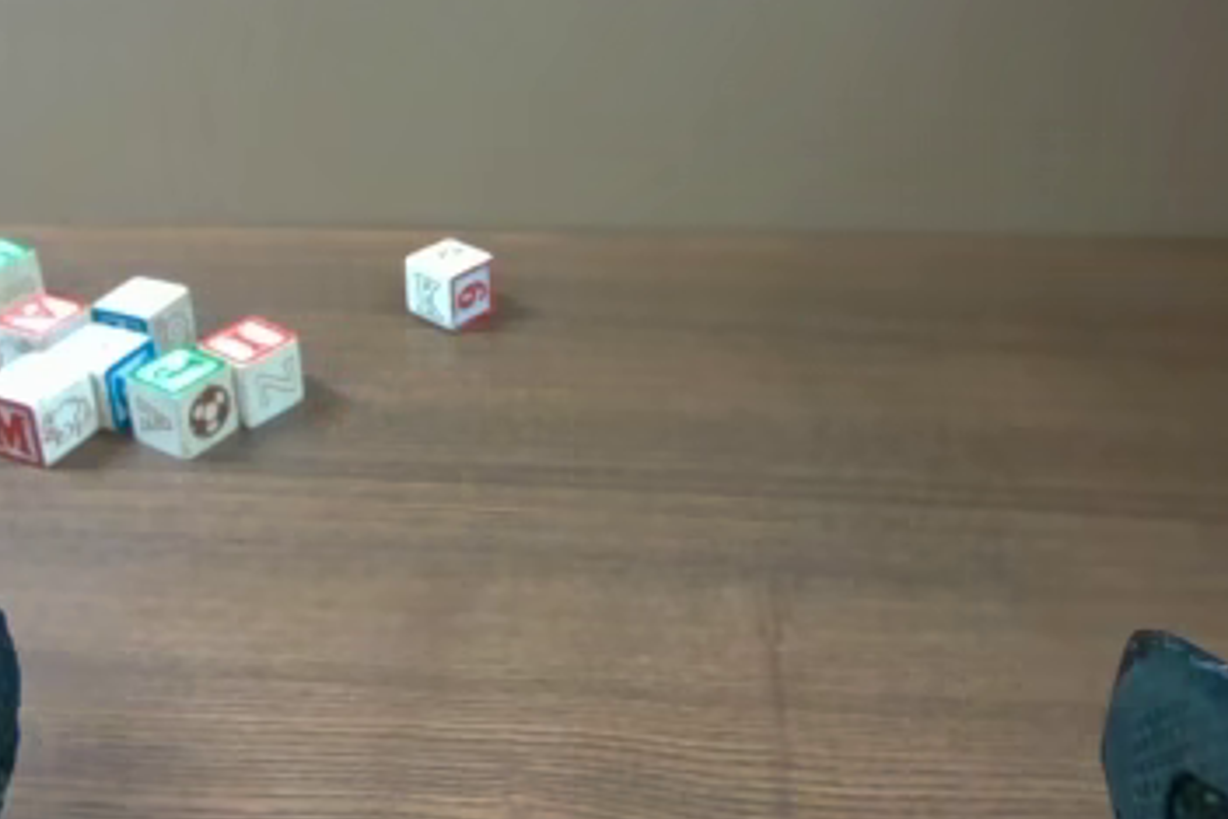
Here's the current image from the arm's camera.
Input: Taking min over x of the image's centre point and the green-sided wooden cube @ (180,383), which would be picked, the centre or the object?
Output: the object
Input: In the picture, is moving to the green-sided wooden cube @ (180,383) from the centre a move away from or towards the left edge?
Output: towards
